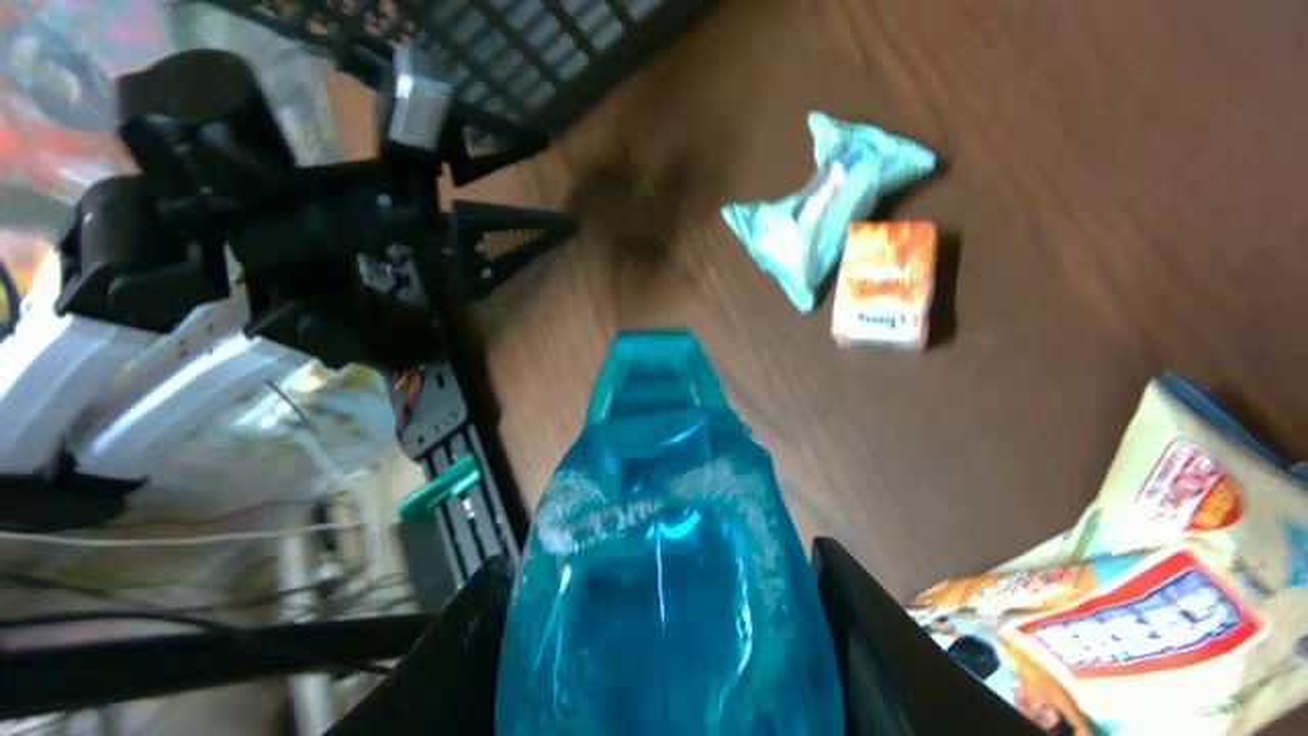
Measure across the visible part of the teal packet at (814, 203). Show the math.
True size ≈ 11.3 cm
Endpoints: (761, 265), (879, 129)
Apparent size = √((879 − 761)² + (265 − 129)²) = 180 px
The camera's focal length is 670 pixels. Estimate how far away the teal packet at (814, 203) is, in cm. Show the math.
Distance = focal length × true size / apparent size = 670 × 11.3 / 180 = 42.1 cm
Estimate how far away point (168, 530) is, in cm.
136.3
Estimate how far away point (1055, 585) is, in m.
0.293
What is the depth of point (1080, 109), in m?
0.393
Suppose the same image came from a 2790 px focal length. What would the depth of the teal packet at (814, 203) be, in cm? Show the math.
Distance = focal length × true size / apparent size = 2790 × 11.3 / 180 = 175.2 cm
